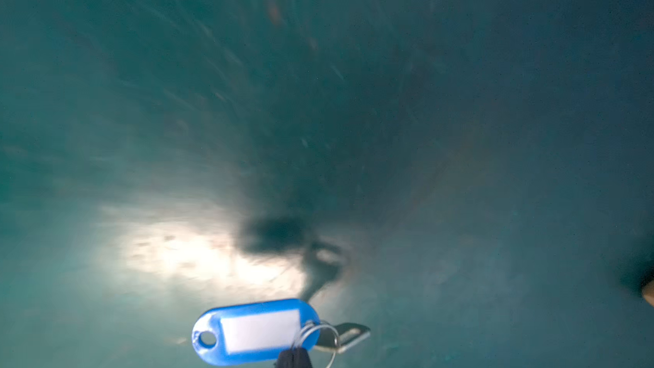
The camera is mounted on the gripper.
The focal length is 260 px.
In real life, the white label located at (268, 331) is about 0.03 metres long.
